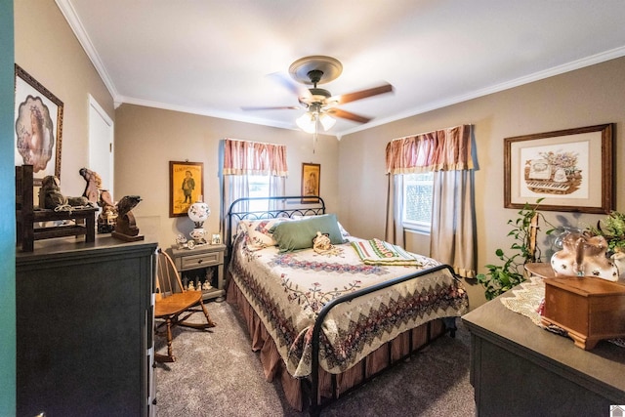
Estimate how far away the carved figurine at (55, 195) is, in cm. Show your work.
Edge pixels: (38, 199), (87, 199)
Physical size: about 19.3 cm
Size in pixels = 87 - 38 = 49 px
Focal length: about 250 px
Distance = focal length * physical size / size in pixels = 250 * 19.3 / 49 = 98.5 cm
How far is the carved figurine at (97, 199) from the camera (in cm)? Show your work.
Edge pixels: (84, 167), (112, 231)
Physical size: about 39.6 cm
Size in pixels = sqrt((112 - 84)^2 + (231 - 167)^2) = 70 px
Distance = focal length * physical size / size in pixels = 250 * 39.6 / 70 = 141.4 cm
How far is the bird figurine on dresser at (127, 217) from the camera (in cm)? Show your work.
Edge pixels: (127, 195), (127, 241)
Physical size: about 20.6 cm
Size in pixels = 241 - 195 = 46 px
Distance = focal length * physical size / size in pixels = 250 * 20.6 / 46 = 112.0 cm
